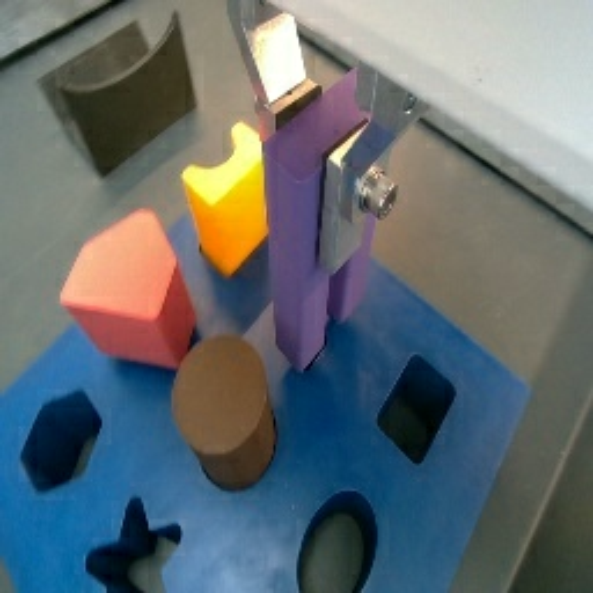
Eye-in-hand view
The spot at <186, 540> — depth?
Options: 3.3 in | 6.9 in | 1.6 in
6.9 in
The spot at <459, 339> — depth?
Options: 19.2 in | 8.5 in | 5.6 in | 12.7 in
8.5 in
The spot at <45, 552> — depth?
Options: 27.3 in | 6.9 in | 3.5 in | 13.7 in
6.9 in
